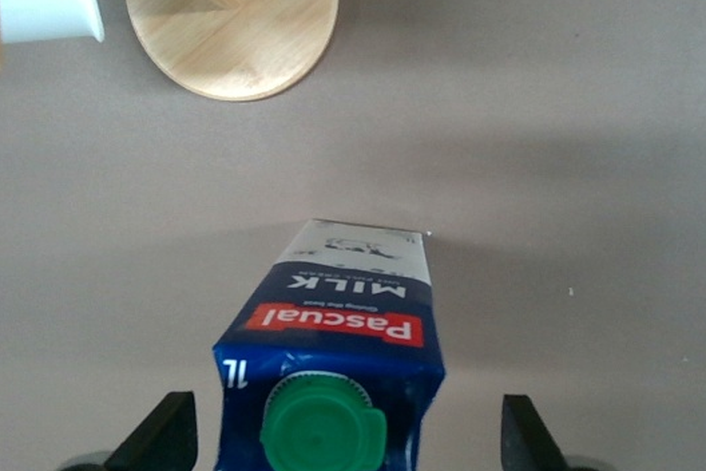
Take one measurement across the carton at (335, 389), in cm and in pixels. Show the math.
Actual size ≈ 6.3 cm
Opposite edges: (221, 378), (434, 399)
Size in the image = √((434 − 221)² + (399 − 378)²) = 214 px
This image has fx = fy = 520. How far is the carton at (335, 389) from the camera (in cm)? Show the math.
Depth = focal length × actual size / size in the image = 520 × 6.3 / 214 = 15.3 cm
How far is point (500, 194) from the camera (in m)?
0.334
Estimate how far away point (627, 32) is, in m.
0.311
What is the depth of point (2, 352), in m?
0.365
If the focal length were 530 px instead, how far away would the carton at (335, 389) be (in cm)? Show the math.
Depth = focal length × actual size / size in the image = 530 × 6.3 / 214 = 15.6 cm
